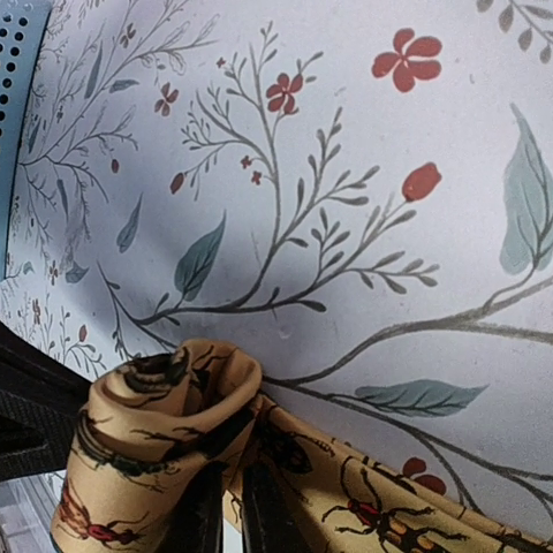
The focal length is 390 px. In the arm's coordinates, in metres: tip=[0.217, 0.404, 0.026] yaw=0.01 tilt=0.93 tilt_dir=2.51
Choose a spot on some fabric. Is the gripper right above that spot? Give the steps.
Fabric: at (130, 463)
Spot straight below the gripper: (231, 475)
Error right in the picture ~ 0.006 m, after correcting for the viewing angle (in raw pixels, the point is left of the landing spot)
Error up in the picture ~ 0.015 m
Picture right, in the arm's axes = (cos(yaw), sin(yaw)) = (cos(0.01), sin(0.01)) = (1.000, 0.010)
Picture up, in the arm's axes = (-sin(yaw), cos(yaw)) = (-0.010, 1.000)
Move = error right * picture right + error up * picture up = 0.006 * (1.000, 0.010) + 0.015 * (-0.010, 1.000) = (0.006, 0.015) m
Target = tip + move = (0.217, 0.404) + (0.006, 0.015) = (0.223, 0.419) m
Length of the move = sqrt(0.006**2 + 0.015**2) = 0.016 m
Lined up (within 0.02 m)? 0.016 < 0.02, so yes
